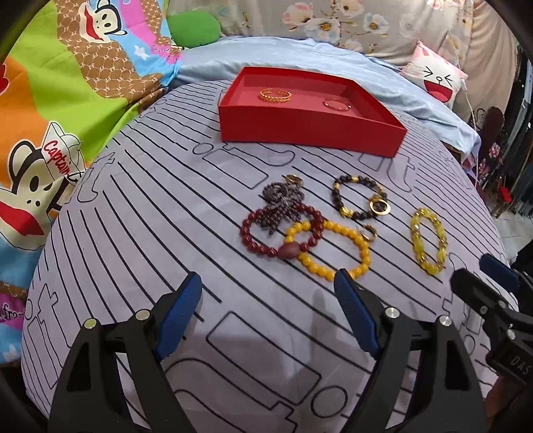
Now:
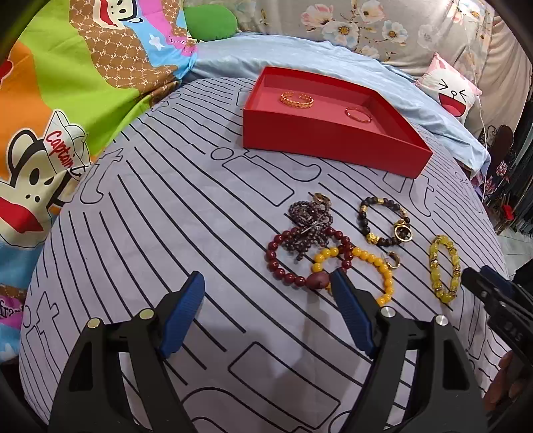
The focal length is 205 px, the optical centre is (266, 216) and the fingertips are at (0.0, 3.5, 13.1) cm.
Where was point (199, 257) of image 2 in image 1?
[180, 238]
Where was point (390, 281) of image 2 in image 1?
[367, 252]
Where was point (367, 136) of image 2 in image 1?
[340, 120]
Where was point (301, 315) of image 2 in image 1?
[273, 283]
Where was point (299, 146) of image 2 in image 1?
[274, 136]
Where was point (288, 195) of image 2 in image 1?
[262, 178]
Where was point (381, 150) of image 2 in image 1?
[355, 132]
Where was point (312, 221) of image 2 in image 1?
[282, 198]
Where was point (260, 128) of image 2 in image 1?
[236, 122]
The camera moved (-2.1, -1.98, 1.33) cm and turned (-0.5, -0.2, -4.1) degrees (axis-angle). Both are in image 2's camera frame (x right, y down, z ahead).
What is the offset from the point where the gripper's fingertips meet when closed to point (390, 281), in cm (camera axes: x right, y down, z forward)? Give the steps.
Match in image 1: (367, 252)
Lens distortion: too large to triangulate
Depth ≈ 13.9 cm
Right of the camera ≈ 10.2 cm
Down from the camera ≈ 5.3 cm
From the fingertips = (right, down, depth) - fingertips = (10.2, 5.3, 13.9) - (0.0, 3.5, 13.1) = (10.2, 1.8, 0.8) cm
Would closing now pinch that exact spot? no
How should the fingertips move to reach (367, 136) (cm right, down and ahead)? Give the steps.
Match in image 1: (340, 120)
Lens distortion: too large to triangulate
Depth ≈ 19.1 cm
Right of the camera ≈ 11.0 cm
Down from the camera ≈ -8.7 cm
From the fingertips = (right, down, depth) - fingertips = (11.0, -8.7, 19.1) - (0.0, 3.5, 13.1) = (11.0, -12.2, 6.0) cm
Would closing now pinch that exact spot? no
